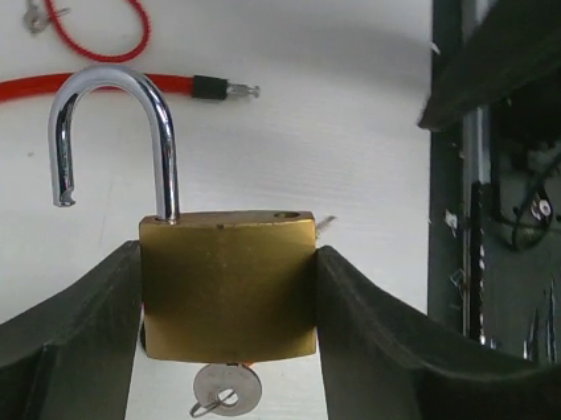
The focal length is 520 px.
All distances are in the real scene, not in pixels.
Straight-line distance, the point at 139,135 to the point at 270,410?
roughly 20.5 cm
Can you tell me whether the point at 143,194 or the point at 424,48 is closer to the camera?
the point at 143,194
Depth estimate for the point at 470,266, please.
roughly 42.1 cm
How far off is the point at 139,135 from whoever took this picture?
roughly 35.1 cm
